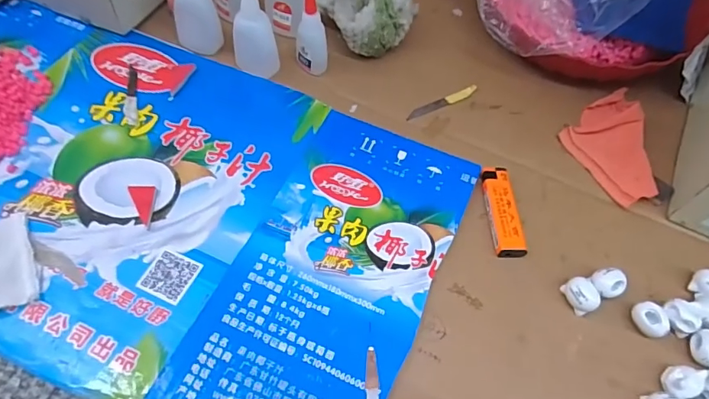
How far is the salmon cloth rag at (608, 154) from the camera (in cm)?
43.8
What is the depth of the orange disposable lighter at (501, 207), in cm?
39.7
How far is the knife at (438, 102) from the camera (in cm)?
46.7
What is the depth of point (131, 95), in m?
0.437
